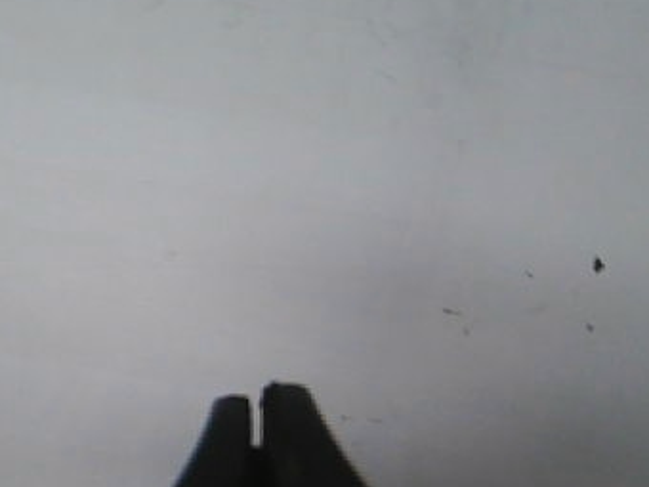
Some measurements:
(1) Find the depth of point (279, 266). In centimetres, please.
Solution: 35.6 centimetres.
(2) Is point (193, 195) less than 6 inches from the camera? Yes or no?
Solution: No.
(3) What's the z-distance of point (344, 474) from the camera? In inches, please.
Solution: 3.7 inches.
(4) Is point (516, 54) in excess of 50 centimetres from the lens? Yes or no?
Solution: No.
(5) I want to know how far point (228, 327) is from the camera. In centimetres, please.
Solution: 35.4 centimetres.
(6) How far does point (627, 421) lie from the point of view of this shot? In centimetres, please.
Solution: 36.6 centimetres.
